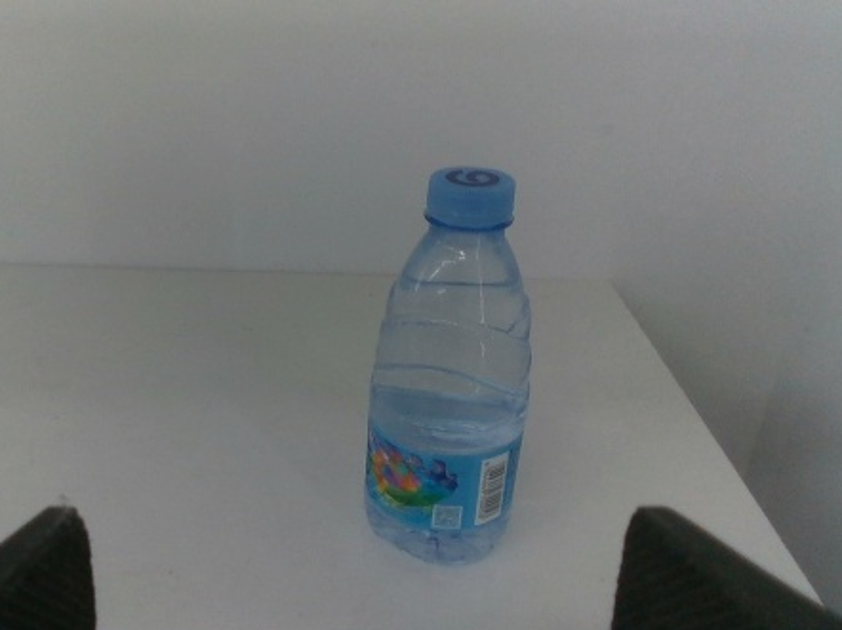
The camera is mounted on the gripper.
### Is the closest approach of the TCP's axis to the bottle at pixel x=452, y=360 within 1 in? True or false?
False.

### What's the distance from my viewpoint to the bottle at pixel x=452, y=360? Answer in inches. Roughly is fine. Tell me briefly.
Approximately 13 in.

